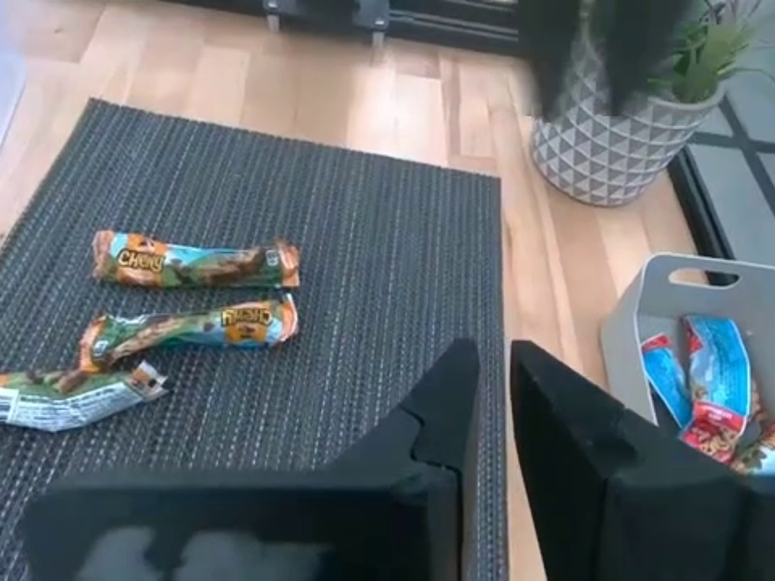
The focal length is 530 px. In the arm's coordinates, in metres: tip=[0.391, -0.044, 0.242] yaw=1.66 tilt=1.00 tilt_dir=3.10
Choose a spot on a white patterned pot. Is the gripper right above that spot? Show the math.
White patterned pot: at (599, 154)
Going straight down, the gripper lands at: (365, 562)
Offset right in the picture ≈ 0.164 m
Offset up in the picture ≈ 0.306 m
Picture right, in the arm's axes = (cos(yaw), sin(yaw)) = (cos(1.66), sin(1.66)) = (-0.089, 0.996)
Picture up, in the arm's axes = (-sin(yaw), cos(yaw)) = (-0.996, -0.089)
Move = offset right × picture right + offset up × picture up = 0.164 × (-0.089, 0.996) + 0.306 × (-0.996, -0.089) = (-0.319, 0.136) m
New position = tip + move = (0.391, -0.044) + (-0.319, 0.136) = (0.072, 0.092) m
Length of the move = √((-0.319)² + 0.136²) = 0.347 m
Lined up (within 0.02 m)? 0.347 ≥ 0.02, so no
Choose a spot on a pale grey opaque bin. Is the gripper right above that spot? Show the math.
Pale grey opaque bin: at (769, 300)
Going straight down, the gripper lands at: (365, 562)
Offset right in the picture ≈ 0.290 m
Offset up in the picture ≈ 0.183 m
Picture right, in the arm's axes = (cos(yaw), sin(yaw)) = (cos(1.66), sin(1.66)) = (-0.089, 0.996)
Picture up, in the arm's axes = (-sin(yaw), cos(yaw)) = (-0.996, -0.089)
Move = offset right × picture right + offset up × picture up = 0.290 × (-0.089, 0.996) + 0.183 × (-0.996, -0.089) = (-0.208, 0.273) m
New position = tip + move = (0.391, -0.044) + (-0.208, 0.273) = (0.183, 0.229) m
Length of the move = √((-0.208)² + 0.273²) = 0.343 m
Lined up (within 0.02 m)? 0.343 ≥ 0.02, so no
